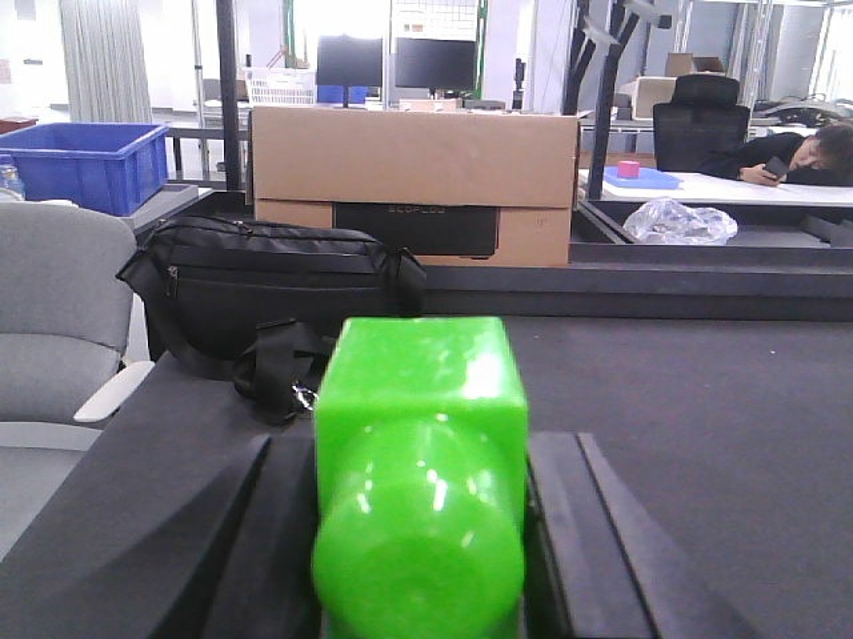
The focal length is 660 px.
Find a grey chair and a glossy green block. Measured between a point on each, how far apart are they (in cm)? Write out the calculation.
Grey chair: at (52, 306), depth ≈ 116.2 cm
Glossy green block: at (419, 386), depth ≈ 9.0 cm
Offset in the image plane ≈ 63.1 cm
Depth offset = 116.2 − 9.0 = 107.2 cm
Total distance = √(offset in the image plane² + depth offset²) = √(63.1² + 107.2²) = 124.4 cm
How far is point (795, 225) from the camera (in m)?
1.922
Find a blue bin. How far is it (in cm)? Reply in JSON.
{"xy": [80, 164], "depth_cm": 139.8}
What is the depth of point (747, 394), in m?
0.751
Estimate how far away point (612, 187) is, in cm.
211.8
